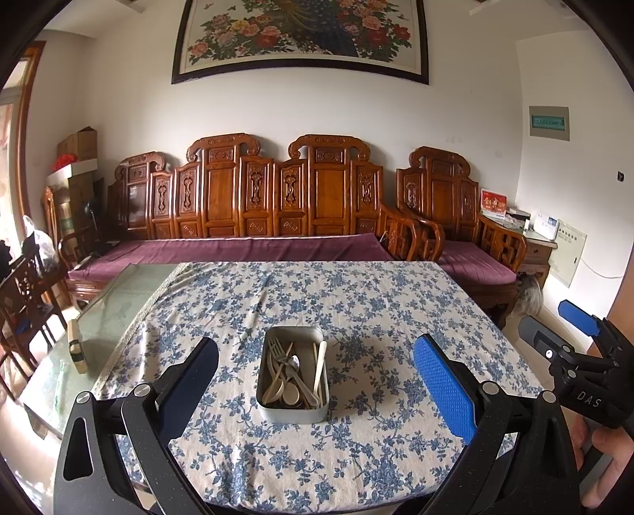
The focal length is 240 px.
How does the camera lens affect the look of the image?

The wide-angle lens bends the scene and leaves dark, curved corners.

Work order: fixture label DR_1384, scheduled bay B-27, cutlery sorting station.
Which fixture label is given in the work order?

The fixture label is DR_1384.

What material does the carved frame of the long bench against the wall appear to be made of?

Polished brown wood

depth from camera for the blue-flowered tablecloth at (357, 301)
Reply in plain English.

Looking through the camera, the blue-flowered tablecloth at (357, 301) is about 0.70 meters away.

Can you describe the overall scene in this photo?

A living room has carved seats with purple cushions along a white wall, below a large framed floral picture. In the foreground, a table with a blue and white floral cloth holds a grey container of utensils. Black gripper parts, some with blue pads, reach in from the lower edge and the right, where part of a hand is also visible.

